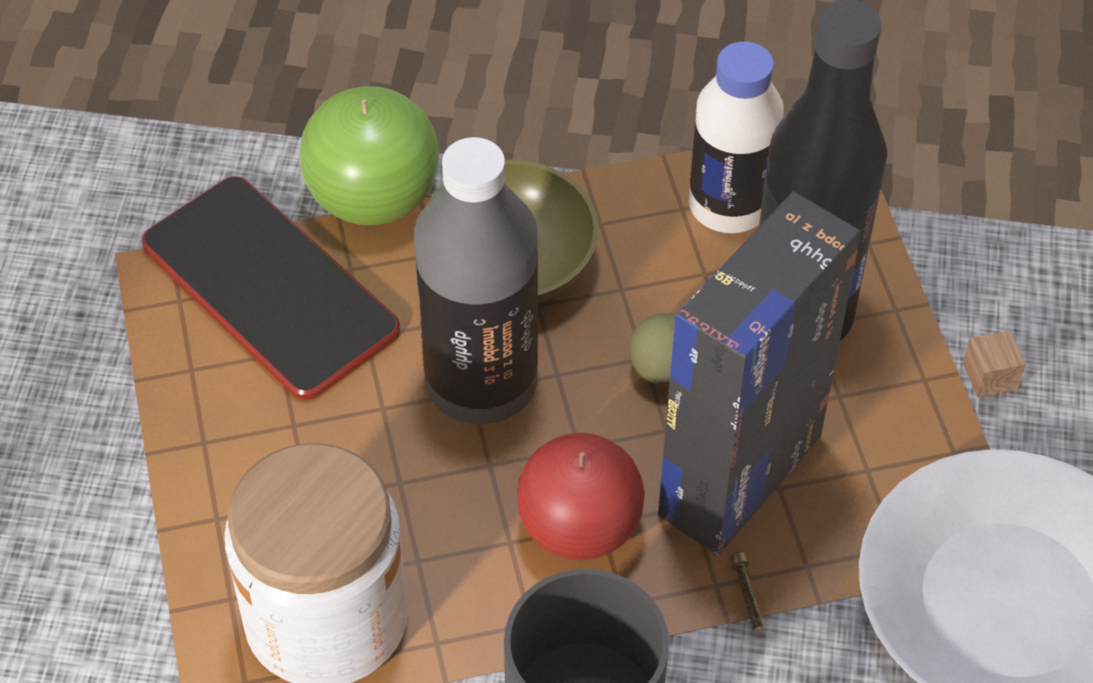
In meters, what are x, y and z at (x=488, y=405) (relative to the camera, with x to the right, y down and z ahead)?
(-0.031, 0.035, 1.165)

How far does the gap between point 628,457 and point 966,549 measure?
18.4cm

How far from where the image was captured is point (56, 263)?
1243mm

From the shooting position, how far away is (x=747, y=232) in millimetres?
1257

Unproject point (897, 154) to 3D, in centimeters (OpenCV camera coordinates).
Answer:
(35.4, -18.8, 218.4)

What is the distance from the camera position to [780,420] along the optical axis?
1091 millimetres

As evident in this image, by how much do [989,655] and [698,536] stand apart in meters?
0.159

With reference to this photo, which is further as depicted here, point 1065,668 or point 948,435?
point 948,435

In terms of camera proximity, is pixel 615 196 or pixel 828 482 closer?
pixel 828 482

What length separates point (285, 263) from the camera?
1232mm

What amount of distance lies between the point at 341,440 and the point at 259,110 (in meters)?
1.097

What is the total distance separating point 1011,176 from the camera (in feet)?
7.113

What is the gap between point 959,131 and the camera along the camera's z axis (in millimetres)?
2203

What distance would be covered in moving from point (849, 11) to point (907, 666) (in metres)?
0.322

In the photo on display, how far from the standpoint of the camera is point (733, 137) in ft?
3.904

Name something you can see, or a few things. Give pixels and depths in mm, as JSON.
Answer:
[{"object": "bolt", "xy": [747, 589], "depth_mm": 1112}, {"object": "jar", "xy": [317, 564], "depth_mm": 1004}]

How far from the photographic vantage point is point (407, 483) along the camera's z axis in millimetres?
1157

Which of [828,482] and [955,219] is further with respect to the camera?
[955,219]
